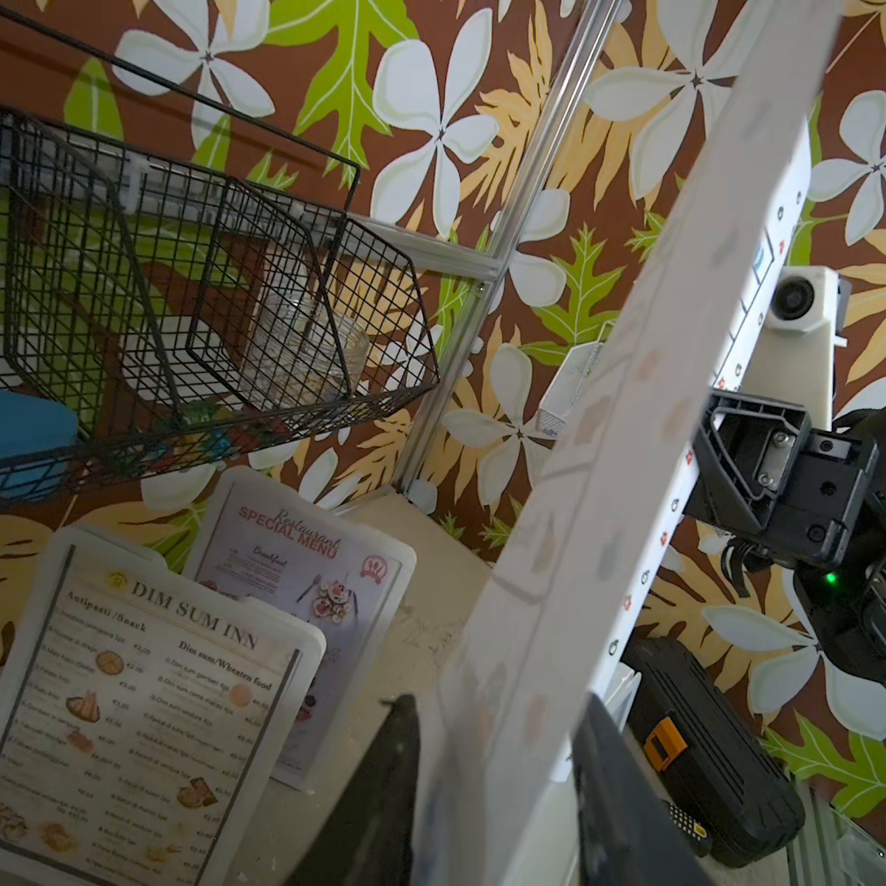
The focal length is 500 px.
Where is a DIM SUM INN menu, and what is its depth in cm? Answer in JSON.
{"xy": [153, 684], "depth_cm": 30.0}
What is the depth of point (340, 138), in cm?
42.8
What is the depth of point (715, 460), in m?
0.226
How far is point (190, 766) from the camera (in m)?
0.307
